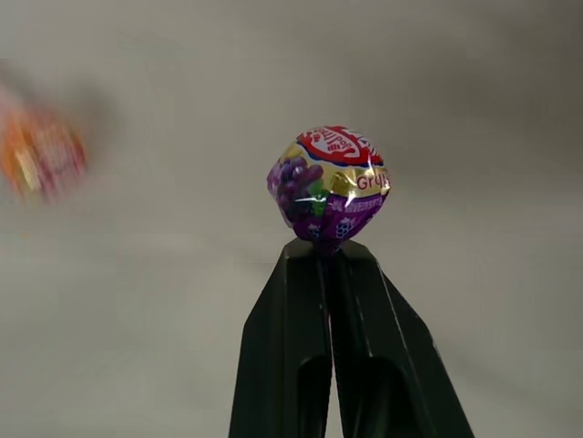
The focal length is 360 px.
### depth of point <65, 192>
17.3 cm

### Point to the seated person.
seated person not visible

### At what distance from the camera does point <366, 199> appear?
7.6 cm

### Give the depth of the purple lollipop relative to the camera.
7.5 cm

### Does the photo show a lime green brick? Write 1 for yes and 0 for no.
0

